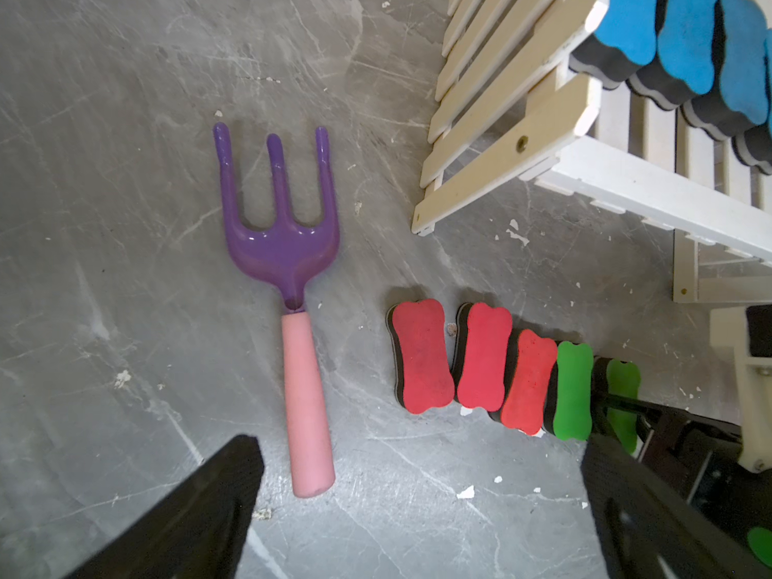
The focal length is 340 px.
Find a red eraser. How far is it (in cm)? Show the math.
Location: (416, 320)
Edge pixels: (394, 360), (446, 353)
Apparent span = sqrt((446 - 394)^2 + (360 - 353)^2) = 52 px
Actual span: about 3.7 cm
Depth = focal length * actual span / apparent span = 340 * 3.7 / 52 = 24.2 cm
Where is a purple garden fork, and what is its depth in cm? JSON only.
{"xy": [285, 253], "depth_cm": 22.8}
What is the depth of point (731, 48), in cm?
17.4
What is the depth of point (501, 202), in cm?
29.9
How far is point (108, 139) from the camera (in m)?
0.210
